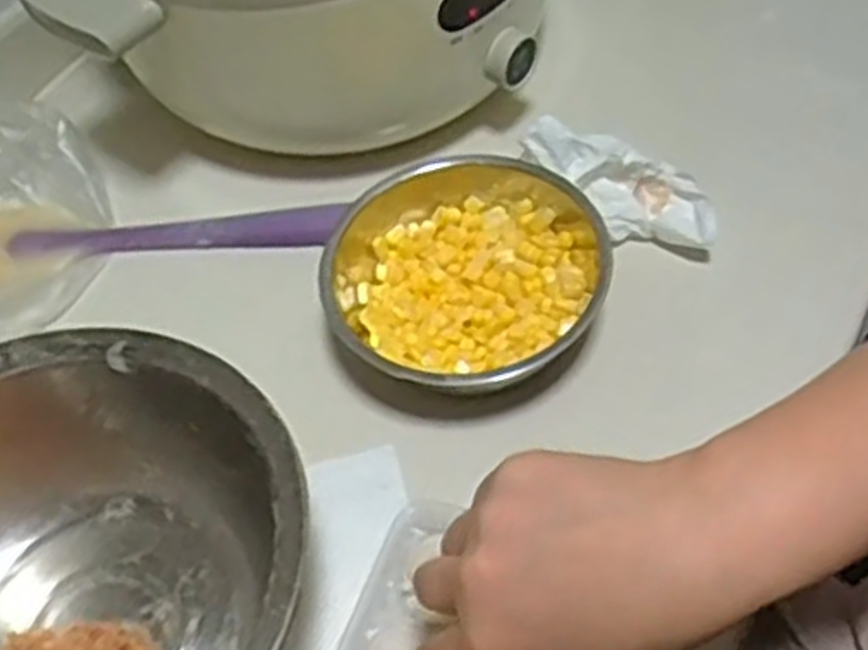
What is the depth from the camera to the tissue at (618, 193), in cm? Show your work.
Edge pixels: (521, 140), (715, 240)
True span parallel to the image plane ≈ 12.1 cm
Apparent span = √((715 − 521)² + (240 − 140)²) = 218 px
Focal length ≈ 1000 px
Distance = focal length × true span ÷ apparent span = 1000 × 12.1 ÷ 218 = 55.5 cm
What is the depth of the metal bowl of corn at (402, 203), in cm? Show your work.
Edge pixels: (318, 273), (612, 273)
True span parallel to the image plane ≈ 15.2 cm
Apparent span = 612 − 318 = 294 px
Distance = focal length × true span ÷ apparent span = 1000 × 15.2 ÷ 294 = 51.7 cm
